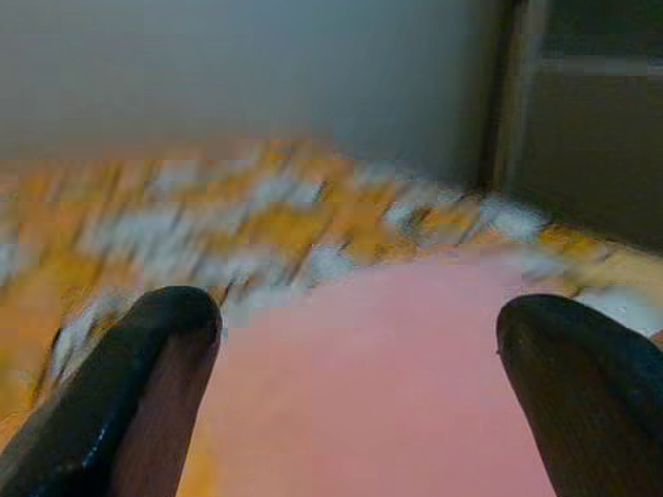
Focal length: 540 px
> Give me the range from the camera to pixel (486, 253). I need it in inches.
Pixel (486, 253) sits about 28.6 inches away.
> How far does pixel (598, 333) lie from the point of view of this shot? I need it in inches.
3.2 inches, roughly.
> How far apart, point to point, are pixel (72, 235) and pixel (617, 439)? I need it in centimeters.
The distance is about 78.7 centimeters.
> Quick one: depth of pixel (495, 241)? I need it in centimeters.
I'd say 76.1 centimeters.
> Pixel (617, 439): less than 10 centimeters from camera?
Yep.
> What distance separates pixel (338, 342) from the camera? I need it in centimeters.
Around 30.6 centimeters.
